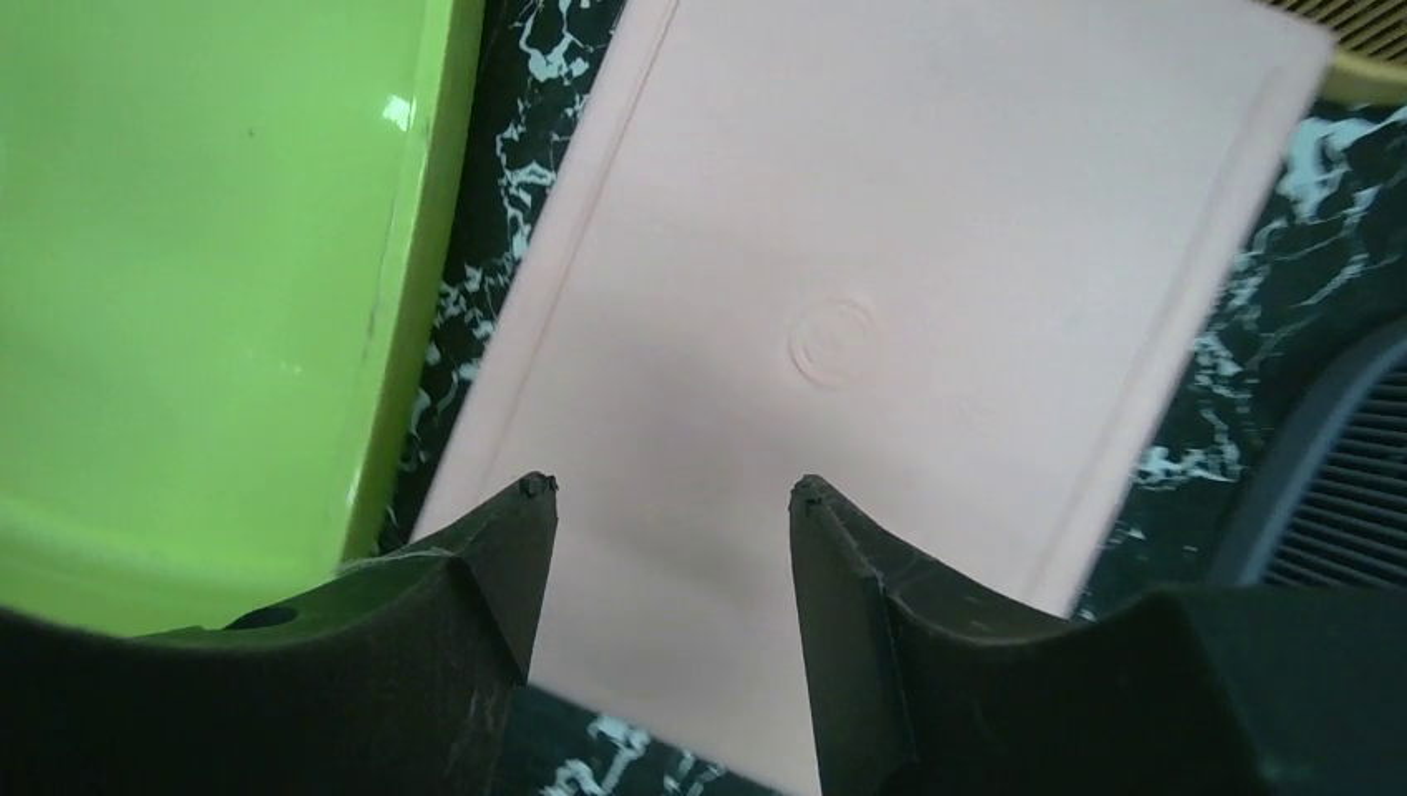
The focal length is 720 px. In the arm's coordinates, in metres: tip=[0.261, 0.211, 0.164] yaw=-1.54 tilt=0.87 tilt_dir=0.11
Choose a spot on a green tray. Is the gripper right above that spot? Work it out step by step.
Green tray: at (231, 133)
Going straight down, the gripper lands at: (695, 463)
Offset right in the image ≈ -0.204 m
Offset up in the image ≈ 0.132 m
Image right, in the arm's axes = (cos(yaw), sin(yaw)) = (cos(-1.54), sin(-1.54)) = (0.031, -1.000)
Image up, in the arm's axes = (-sin(yaw), cos(yaw)) = (1.000, 0.031)
Move = offset right × image right + offset up × image up = -0.204 × (0.031, -1.000) + 0.132 × (1.000, 0.031) = (0.126, 0.208) m
Target = tip + move = (0.261, 0.211) + (0.126, 0.208) = (0.387, 0.419) m
Distance to move = √(0.126² + 0.208²) = 0.243 m
Lined up (within 0.02 m)? 0.243 ≥ 0.02, so no
